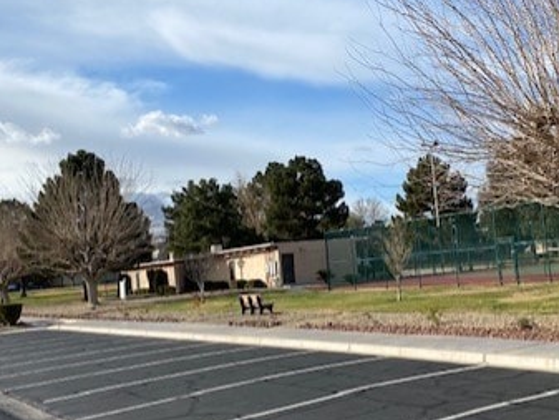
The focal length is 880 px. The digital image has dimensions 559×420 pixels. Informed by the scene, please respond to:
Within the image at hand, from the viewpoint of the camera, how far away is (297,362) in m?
15.8

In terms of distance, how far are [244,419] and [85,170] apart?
4778 cm

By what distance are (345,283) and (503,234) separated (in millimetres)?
12903

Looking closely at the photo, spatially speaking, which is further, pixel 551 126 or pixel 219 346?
pixel 219 346

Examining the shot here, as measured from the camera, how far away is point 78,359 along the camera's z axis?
2092 centimetres

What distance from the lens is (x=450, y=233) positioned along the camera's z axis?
41.0m

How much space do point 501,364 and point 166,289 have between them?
169 ft

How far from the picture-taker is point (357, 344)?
55.8ft

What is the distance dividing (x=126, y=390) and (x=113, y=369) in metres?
3.59

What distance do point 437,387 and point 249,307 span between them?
17.8 meters

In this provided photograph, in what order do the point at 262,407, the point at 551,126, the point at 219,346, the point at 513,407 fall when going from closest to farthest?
the point at 513,407, the point at 262,407, the point at 551,126, the point at 219,346

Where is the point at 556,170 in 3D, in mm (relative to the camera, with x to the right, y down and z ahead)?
(4753, -682, 14810)

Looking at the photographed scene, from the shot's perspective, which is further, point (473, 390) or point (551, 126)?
point (551, 126)

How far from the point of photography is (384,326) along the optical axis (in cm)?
1962

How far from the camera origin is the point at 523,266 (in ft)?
123

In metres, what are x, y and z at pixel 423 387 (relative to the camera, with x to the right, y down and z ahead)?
(1.90, 2.33, 11.53)

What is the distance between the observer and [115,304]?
52.2 m

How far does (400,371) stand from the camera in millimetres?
13439

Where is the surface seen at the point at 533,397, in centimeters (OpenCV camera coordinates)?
(292, 216, 999)

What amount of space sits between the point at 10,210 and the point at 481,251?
4656 cm

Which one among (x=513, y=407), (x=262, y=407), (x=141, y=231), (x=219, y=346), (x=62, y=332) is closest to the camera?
(x=513, y=407)

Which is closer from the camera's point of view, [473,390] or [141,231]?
[473,390]

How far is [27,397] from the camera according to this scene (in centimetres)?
1517
